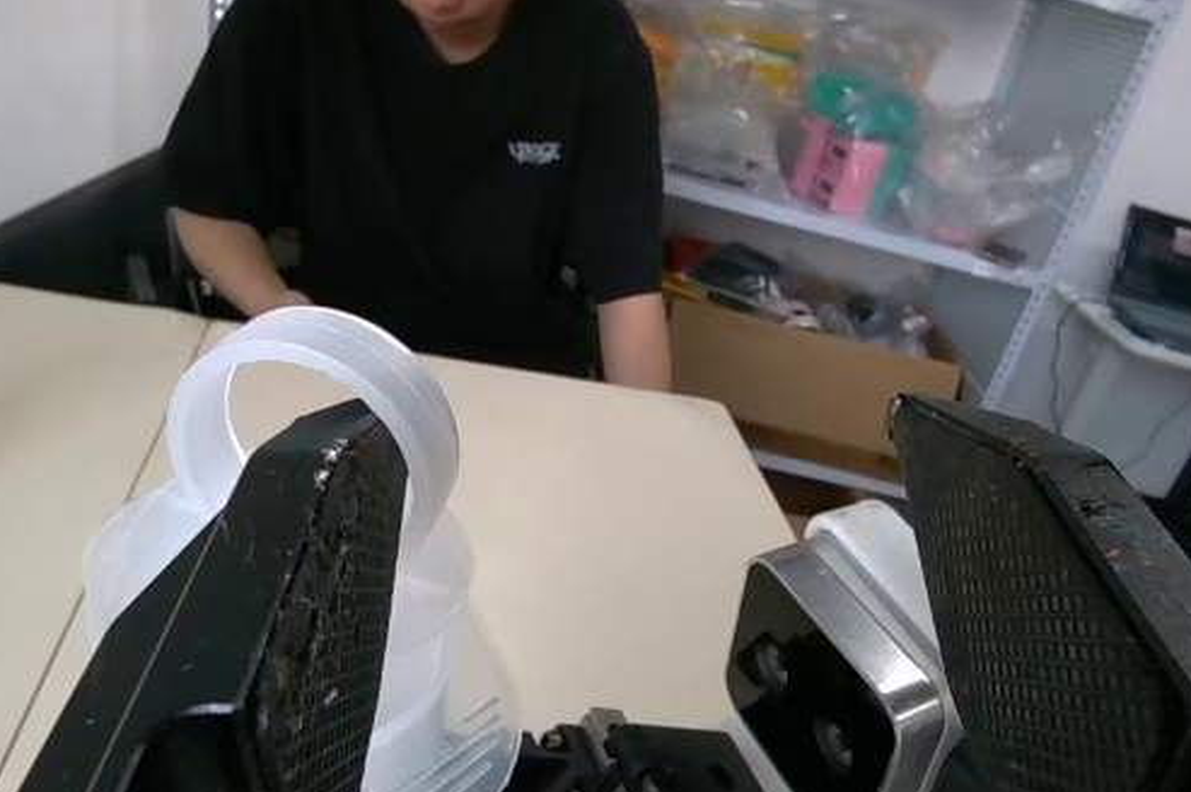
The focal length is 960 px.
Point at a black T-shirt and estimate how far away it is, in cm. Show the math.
Position in the image: (450, 191)
Opposite edges: (218, 26), (657, 234)
Apparent span = √((657 − 218)² + (234 − 26)²) = 486 px
Physical span ≈ 48.6 cm
Depth = focal length × physical span ÷ apparent span = 960 × 48.6 ÷ 486 = 96.0 cm
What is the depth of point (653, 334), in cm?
100.9
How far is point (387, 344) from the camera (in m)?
0.112
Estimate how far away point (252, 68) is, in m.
0.926
